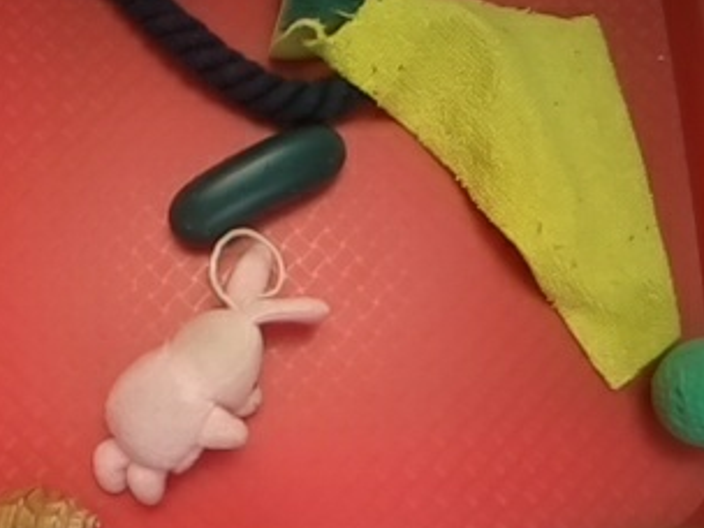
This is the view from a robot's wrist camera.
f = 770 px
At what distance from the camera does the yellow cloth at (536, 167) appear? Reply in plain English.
The yellow cloth at (536, 167) sits about 33.3 centimeters away.
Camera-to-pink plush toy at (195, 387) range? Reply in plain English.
Estimated at 28.5 centimeters.
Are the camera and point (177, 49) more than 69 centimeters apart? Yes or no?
no
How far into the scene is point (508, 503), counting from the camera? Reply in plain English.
I'd say 30.9 centimeters.
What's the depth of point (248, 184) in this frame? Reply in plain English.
It's roughly 31.6 centimeters from the lens.
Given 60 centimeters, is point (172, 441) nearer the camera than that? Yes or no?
yes
